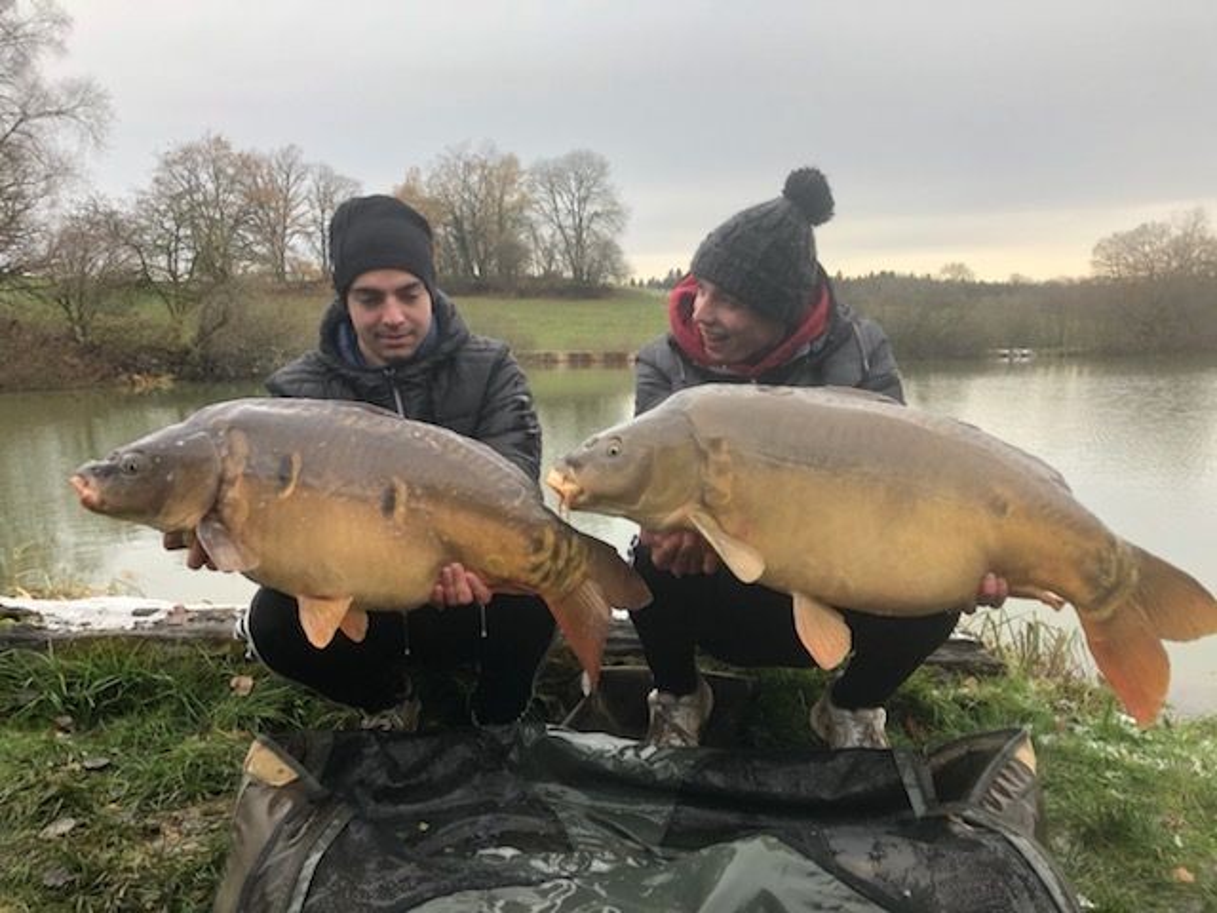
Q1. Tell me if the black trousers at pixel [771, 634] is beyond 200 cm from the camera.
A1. Yep

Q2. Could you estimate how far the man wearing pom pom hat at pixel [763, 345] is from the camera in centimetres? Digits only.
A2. 299

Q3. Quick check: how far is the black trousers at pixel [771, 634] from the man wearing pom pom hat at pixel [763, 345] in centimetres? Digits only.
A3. 56

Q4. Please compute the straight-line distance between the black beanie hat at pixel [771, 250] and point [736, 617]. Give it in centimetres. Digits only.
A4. 70

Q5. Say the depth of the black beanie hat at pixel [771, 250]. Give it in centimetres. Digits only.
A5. 290

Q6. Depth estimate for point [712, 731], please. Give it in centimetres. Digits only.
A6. 304

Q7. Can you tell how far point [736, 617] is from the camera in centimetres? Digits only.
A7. 286

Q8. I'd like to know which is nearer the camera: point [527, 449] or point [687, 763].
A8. point [687, 763]

